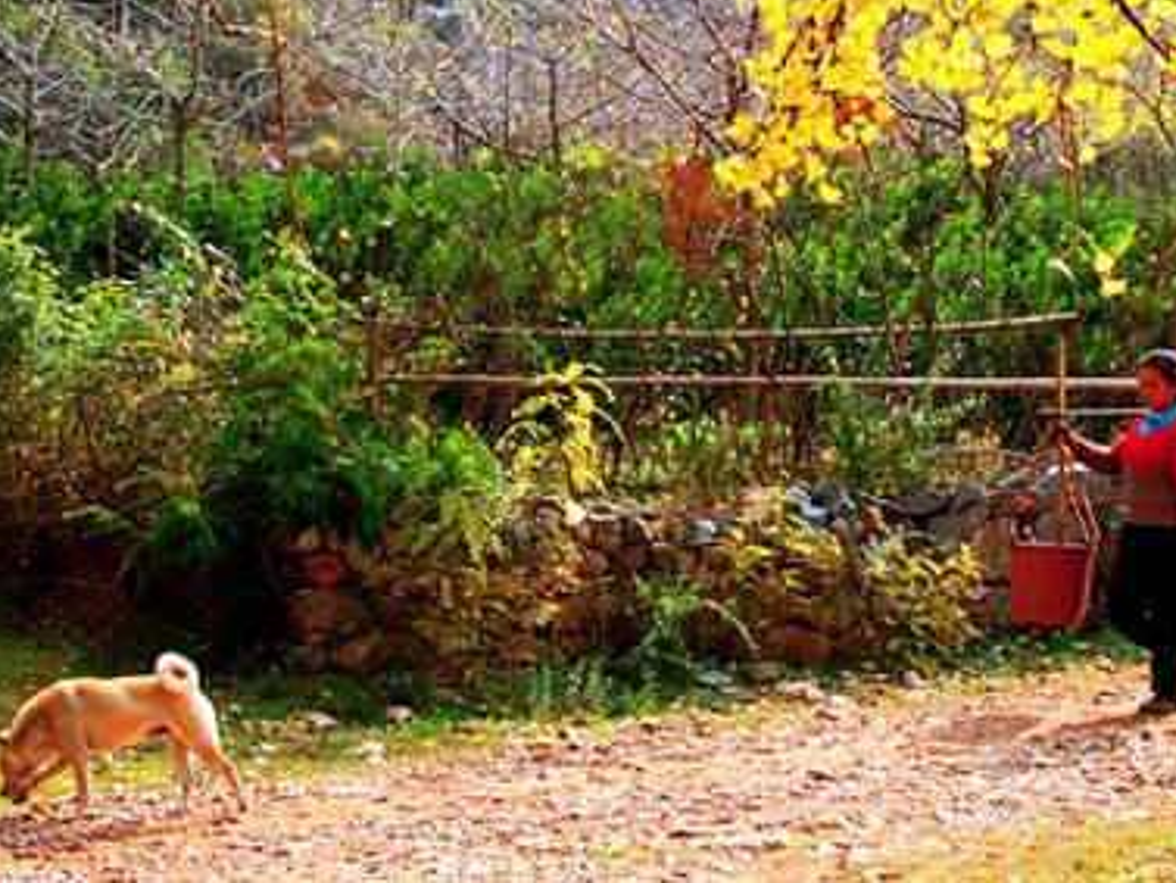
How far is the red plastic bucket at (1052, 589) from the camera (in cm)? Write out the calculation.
Opposite edges: (1051, 540), (1051, 629)
Physical size ~ 31.2 cm
Size in pixels = 629 - 540 = 89 px
Focal length ~ 1700 px
Depth = focal length * physical size / size in pixels = 1700 * 31.2 / 89 = 596.0 cm
